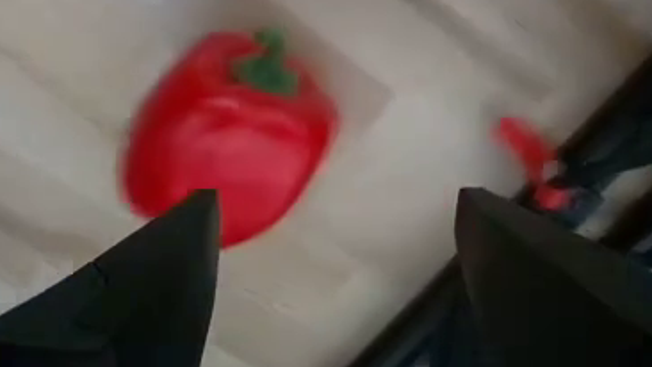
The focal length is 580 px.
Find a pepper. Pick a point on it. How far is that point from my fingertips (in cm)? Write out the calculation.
Where the fingertips would meet: pixel (356, 221), depth ≈ 10.9 cm
Pepper: pixel (225, 152), depth ≈ 20.7 cm
Forward = object depth − fingertip depth = 20.7 − 10.9 = 9.8 cm
Right of the fingertips ≈ -3.7 cm
Down from the fingertips ≈ -0.8 cm
Straight-line distance = √(forward² + right² + down²) = √(9.8² + (-3.7)² + (-0.8)²) = 10.5 cm
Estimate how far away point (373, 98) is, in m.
0.27
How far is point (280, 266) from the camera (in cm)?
30.9
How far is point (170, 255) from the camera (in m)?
0.08
